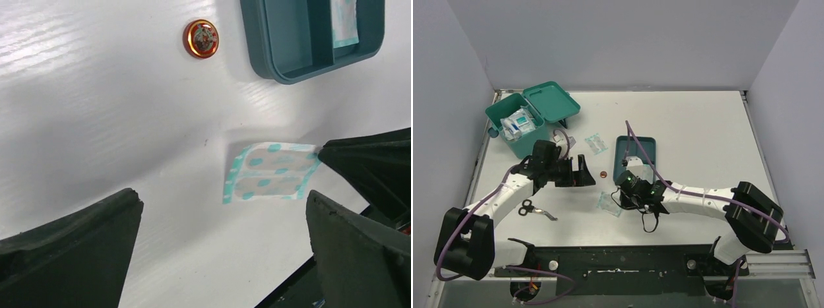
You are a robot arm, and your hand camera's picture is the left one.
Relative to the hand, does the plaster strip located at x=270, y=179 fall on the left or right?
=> right
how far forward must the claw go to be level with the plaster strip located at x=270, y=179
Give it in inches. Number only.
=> 3
